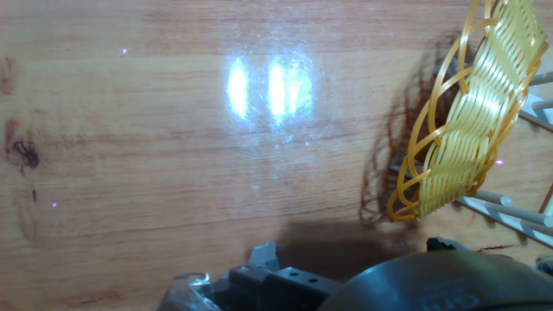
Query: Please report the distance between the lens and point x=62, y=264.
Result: About 0.429 m
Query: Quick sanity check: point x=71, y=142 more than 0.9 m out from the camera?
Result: No
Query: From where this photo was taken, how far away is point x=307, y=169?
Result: About 0.426 m
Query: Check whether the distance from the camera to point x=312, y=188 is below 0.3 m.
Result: No
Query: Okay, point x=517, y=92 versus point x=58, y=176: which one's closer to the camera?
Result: Point x=517, y=92
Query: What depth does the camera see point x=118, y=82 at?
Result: About 0.424 m
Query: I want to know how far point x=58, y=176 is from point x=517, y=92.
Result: About 0.433 m
